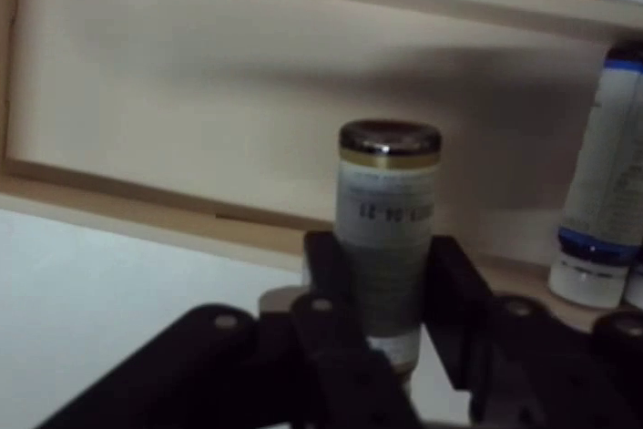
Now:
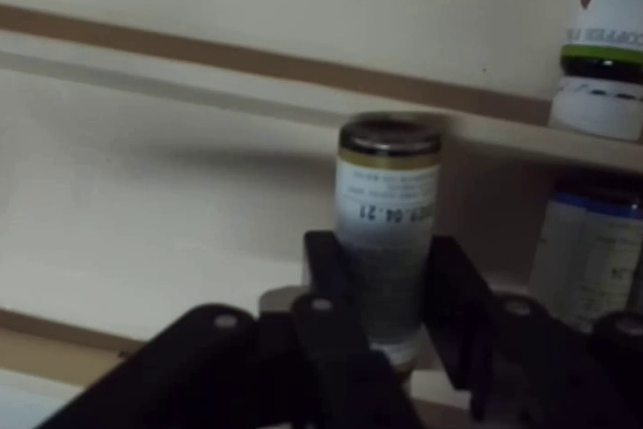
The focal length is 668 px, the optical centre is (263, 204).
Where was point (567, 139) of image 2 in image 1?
[619, 9]
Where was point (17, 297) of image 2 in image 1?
[125, 168]
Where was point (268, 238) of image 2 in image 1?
[346, 110]
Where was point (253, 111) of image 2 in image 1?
out of view
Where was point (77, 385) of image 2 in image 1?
[185, 235]
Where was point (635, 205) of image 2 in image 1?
out of view
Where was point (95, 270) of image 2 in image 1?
[193, 143]
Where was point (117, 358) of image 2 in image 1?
[214, 219]
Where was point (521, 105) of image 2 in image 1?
out of view
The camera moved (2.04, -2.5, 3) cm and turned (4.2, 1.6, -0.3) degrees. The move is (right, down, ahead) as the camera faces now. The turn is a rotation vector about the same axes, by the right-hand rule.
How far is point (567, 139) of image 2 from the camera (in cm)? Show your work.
In image 1: (619, 9)
Lens distortion: small
With the camera's turn undone = (619, 9) rotated by (-4.2, -1.6, 0.3) degrees = (590, 65)
Disparity in y = 65 − 139 = -74 px
Pixels from centre = 65 − 204 = -139 px
Depth = (focal length × move down − pixels from centre × move ahead) / disparity = (668 × (-2.5) − (-139) × 3) / (-74) = (-1670 − (-417)) / (-74) = -1253 / (-74) = 16.9 cm
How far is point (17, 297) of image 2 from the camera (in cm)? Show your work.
In image 1: (125, 168)
Lens distortion: small
With the camera's turn undone = (125, 168) rotated by (-4.2, -1.6, 0.3) degrees = (106, 216)
Disparity in x = 106 − 17 = 89 px
Pixels from centre = 106 − 263 = -157 px
Depth = (focal length × move right − pixels from centre × move ahead) / disparity = (668 × 2.04 − (-157) × 3) / 89 = (1362.72 − (-471)) / 89 = 1833.72 / 89 = 20.6 cm
